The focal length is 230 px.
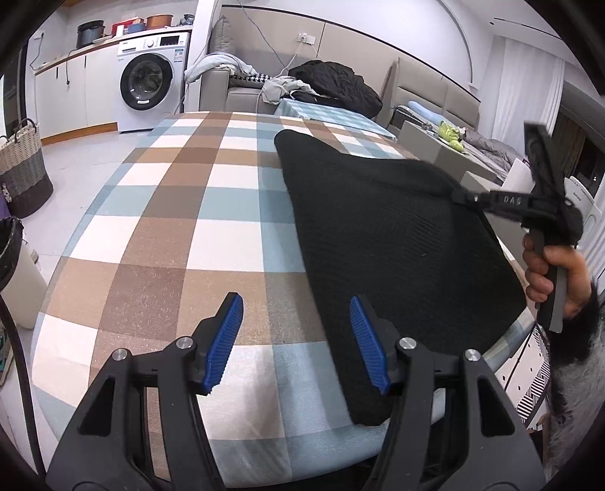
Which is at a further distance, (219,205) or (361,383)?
(219,205)

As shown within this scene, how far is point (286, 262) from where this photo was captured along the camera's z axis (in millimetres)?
221

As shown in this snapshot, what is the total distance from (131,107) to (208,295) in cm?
223.1

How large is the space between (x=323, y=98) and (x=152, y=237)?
6.157ft

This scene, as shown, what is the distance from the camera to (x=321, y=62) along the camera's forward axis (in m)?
1.801

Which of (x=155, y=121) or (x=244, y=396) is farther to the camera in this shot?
(x=155, y=121)

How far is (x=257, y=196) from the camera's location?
0.292 m

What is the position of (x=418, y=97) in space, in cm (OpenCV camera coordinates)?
(169.3, -196.3, 245.8)

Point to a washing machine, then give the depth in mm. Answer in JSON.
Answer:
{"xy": [151, 81], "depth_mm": 1470}

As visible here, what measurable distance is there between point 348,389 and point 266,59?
2673 millimetres

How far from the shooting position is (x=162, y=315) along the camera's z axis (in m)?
0.152

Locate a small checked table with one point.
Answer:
(325, 113)

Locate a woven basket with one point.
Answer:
(22, 165)

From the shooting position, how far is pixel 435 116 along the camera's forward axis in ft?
7.591

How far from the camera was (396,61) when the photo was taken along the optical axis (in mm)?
2174

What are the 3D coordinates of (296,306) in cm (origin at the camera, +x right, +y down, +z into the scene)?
(0.1, 5.5, 18.8)

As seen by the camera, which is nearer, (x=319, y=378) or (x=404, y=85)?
(x=319, y=378)

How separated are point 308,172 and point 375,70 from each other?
3.073m

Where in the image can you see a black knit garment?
[381,234]

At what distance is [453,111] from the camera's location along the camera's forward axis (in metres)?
2.558

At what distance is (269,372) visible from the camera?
0.142 metres

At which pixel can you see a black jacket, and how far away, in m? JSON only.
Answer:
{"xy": [336, 85], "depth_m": 1.707}
